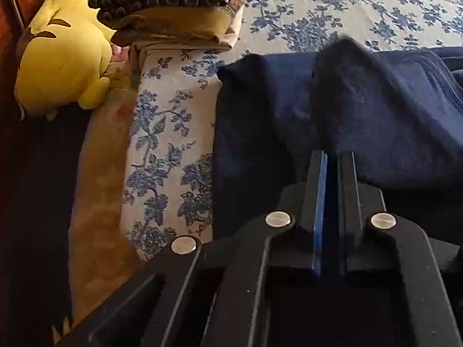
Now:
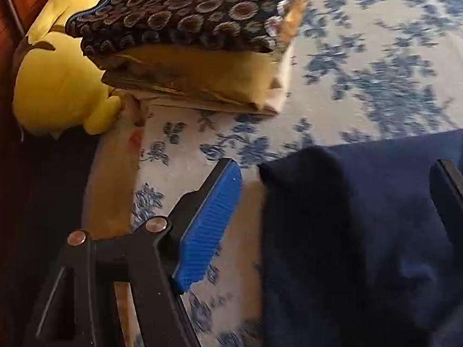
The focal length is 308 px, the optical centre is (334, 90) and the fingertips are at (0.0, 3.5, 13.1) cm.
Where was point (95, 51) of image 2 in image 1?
[111, 16]
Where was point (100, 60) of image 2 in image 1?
[114, 22]
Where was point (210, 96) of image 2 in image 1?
[189, 36]
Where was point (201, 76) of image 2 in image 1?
[184, 25]
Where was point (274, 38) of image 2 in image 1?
out of view
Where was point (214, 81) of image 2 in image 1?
[192, 27]
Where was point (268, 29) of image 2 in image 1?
out of view
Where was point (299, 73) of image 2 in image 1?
[246, 27]
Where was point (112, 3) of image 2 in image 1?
out of view
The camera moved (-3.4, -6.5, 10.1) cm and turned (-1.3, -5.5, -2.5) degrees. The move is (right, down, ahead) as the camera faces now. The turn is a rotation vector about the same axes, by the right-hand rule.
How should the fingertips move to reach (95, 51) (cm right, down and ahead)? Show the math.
Match in image 1: (111, 16)
Lens distortion: too large to triangulate
Estimated depth ≈ 17.2 cm
Right of the camera ≈ -17.5 cm
Down from the camera ≈ -2.9 cm
From the fingertips = (right, down, depth) - fingertips = (-17.5, -2.9, 17.2) - (0.0, 3.5, 13.1) = (-17.5, -6.4, 4.1) cm
Would the fingertips close on that exact spot? no
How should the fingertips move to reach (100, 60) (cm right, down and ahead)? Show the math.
Match in image 1: (114, 22)
Lens distortion: too large to triangulate
Estimated depth ≈ 17.7 cm
Right of the camera ≈ -17.2 cm
Down from the camera ≈ -2.2 cm
From the fingertips = (right, down, depth) - fingertips = (-17.2, -2.2, 17.7) - (0.0, 3.5, 13.1) = (-17.2, -5.7, 4.6) cm
Would the fingertips close on that exact spot? no
